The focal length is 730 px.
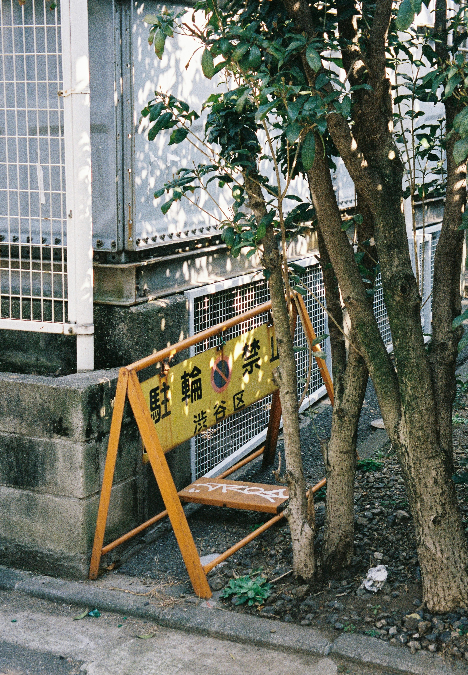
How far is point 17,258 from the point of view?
17.4ft

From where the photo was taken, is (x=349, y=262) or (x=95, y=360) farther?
(x=95, y=360)

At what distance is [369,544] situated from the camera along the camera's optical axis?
4617 millimetres

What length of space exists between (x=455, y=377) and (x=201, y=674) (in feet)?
7.00

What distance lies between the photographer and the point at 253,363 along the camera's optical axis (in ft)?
18.4

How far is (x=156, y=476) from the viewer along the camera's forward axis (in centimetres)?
429

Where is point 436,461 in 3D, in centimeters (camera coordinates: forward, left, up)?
(390, -108, -67)

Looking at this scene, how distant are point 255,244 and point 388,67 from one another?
1.40 meters

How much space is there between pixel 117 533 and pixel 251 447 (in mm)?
2062

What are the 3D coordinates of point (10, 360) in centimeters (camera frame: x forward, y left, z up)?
(541, 166, -17)

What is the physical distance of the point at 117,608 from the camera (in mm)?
4285

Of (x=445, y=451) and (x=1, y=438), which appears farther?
(x=1, y=438)

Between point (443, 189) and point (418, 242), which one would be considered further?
point (418, 242)

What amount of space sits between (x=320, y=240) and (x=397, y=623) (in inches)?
87.6

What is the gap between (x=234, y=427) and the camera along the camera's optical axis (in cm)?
646

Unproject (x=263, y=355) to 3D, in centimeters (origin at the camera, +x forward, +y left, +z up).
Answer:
(575, -23, -15)

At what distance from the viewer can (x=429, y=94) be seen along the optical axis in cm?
422

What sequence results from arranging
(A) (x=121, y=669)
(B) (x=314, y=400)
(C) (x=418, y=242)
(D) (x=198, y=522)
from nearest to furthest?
(A) (x=121, y=669), (D) (x=198, y=522), (B) (x=314, y=400), (C) (x=418, y=242)

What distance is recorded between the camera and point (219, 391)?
17.0 ft

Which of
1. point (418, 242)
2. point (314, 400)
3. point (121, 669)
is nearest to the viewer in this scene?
point (121, 669)

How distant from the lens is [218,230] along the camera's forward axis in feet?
20.1

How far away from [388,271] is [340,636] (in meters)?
1.93

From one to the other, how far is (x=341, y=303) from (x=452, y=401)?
64.3 inches
